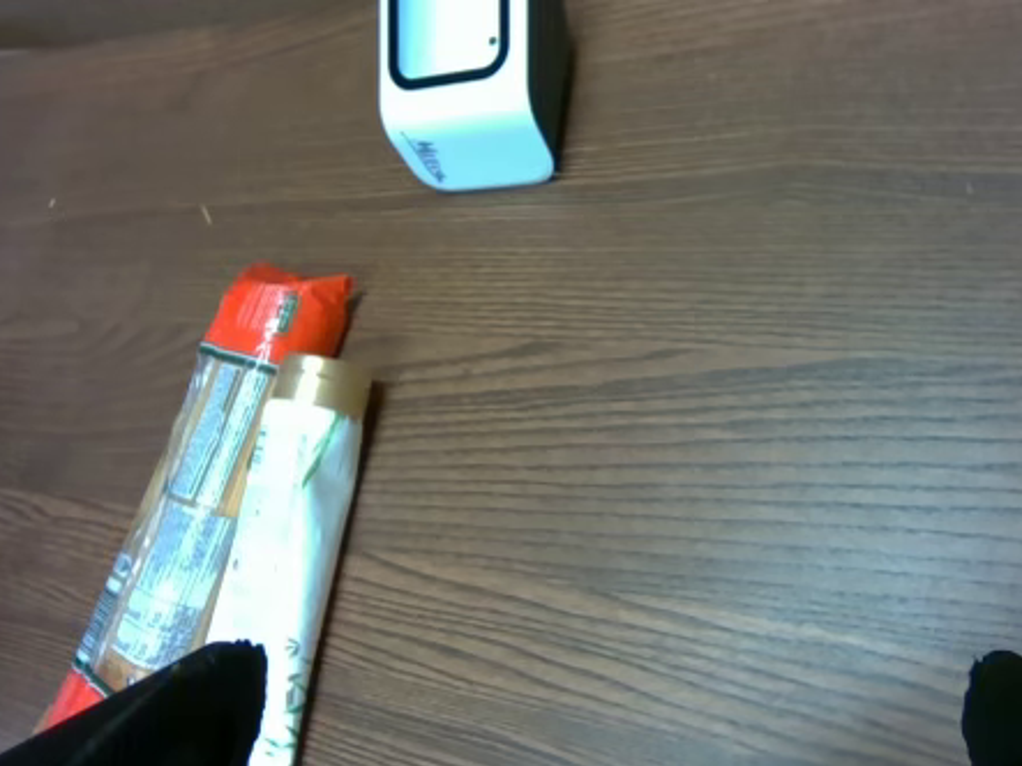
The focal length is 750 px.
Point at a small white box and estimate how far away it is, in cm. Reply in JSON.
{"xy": [474, 54], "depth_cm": 38.1}
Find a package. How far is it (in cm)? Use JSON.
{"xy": [305, 457], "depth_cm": 37.3}
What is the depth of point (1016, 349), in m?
0.318
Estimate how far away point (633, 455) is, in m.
0.361
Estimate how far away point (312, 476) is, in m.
0.374
